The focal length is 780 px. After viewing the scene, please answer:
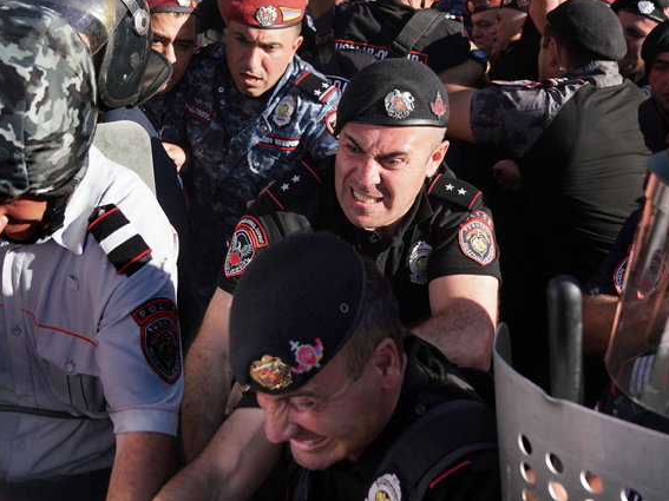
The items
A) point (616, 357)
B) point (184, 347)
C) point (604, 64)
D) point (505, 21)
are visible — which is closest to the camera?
point (616, 357)

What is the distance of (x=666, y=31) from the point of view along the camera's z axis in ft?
12.4

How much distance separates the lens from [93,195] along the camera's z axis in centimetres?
201

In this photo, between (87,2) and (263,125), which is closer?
(87,2)

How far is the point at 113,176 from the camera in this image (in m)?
2.10

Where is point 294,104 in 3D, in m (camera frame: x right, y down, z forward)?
(-0.18, -0.66, 3.49)

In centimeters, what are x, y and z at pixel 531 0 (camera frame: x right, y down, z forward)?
(120, -153, 466)

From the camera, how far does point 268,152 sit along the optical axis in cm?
349

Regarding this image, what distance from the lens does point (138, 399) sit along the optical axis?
1.92 m

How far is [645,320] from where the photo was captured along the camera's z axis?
4.81 feet

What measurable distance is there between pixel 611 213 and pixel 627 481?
7.14 ft

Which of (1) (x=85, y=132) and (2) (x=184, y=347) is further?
(2) (x=184, y=347)

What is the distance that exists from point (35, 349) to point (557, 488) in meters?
1.42

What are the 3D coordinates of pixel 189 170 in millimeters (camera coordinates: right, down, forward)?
(-698, -388, 3757)

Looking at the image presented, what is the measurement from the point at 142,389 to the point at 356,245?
3.38 ft

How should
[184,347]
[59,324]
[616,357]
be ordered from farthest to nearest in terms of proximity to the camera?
[184,347], [59,324], [616,357]

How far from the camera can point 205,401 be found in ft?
7.75

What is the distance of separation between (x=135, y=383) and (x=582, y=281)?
79.6 inches

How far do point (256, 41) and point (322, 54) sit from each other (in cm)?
116

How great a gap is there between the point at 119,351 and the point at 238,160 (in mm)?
1736

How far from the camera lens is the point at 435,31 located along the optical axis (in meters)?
4.35

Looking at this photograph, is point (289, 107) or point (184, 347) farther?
point (289, 107)

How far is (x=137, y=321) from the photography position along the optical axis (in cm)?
195
